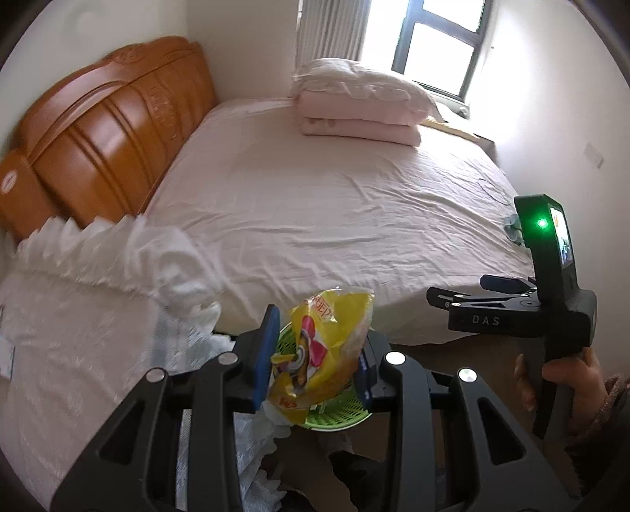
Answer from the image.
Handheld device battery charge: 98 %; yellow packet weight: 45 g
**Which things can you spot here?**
Bed, wooden headboard, folded bedding, curtain, window, lacy cover, yellow packet, green basket, black handheld device, a hand

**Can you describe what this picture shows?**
A black gripper holds a shiny yellow packet over a green basket in a bedroom, while a person's hand grips a similar black device on the right.

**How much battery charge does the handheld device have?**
The handheld device has 98 % battery charge.

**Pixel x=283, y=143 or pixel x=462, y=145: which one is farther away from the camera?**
Pixel x=462, y=145.

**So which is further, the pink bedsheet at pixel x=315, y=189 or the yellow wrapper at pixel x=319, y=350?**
The pink bedsheet.

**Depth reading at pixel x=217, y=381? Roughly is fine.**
Around 7 cm.

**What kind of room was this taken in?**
It was taken in a bedroom with pale walls and a window.

